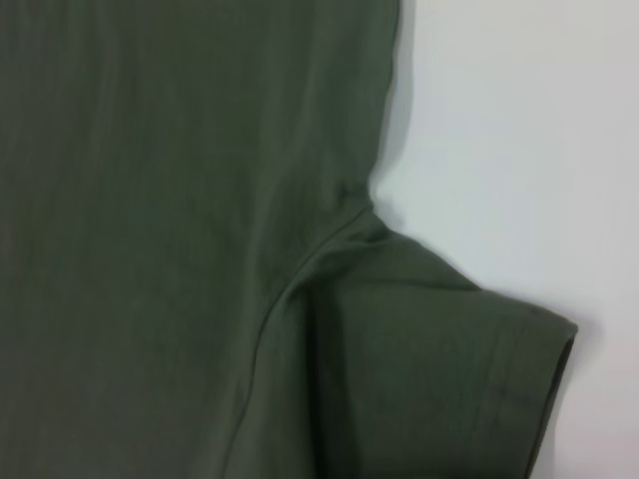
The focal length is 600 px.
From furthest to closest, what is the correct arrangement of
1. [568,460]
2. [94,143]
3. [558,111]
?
[94,143] → [558,111] → [568,460]

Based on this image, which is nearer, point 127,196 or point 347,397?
point 347,397

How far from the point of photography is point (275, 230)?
0.25 metres

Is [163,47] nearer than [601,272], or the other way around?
[601,272]

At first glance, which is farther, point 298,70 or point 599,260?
point 298,70

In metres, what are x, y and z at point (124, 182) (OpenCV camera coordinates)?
(-0.093, -0.027, 0.282)

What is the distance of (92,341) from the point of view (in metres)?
0.26

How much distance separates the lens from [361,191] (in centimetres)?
25.1

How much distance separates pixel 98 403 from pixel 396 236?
138 millimetres

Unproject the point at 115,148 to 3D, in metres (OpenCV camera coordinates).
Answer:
(-0.100, -0.044, 0.290)

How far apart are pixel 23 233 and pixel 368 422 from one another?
0.18m

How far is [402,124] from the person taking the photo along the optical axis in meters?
0.26

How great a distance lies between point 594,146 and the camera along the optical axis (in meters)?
0.24

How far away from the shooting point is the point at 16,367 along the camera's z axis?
260mm

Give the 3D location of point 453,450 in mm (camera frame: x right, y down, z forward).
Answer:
(45, 74, 215)

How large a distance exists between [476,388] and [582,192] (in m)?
0.09

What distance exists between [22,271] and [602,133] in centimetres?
25.5

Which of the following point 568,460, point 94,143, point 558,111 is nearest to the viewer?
point 568,460

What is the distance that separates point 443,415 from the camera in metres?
0.22

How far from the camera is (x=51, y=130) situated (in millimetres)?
303

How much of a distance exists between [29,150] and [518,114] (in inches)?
9.12

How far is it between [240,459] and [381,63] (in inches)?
6.93

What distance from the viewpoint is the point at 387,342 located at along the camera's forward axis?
22.9cm
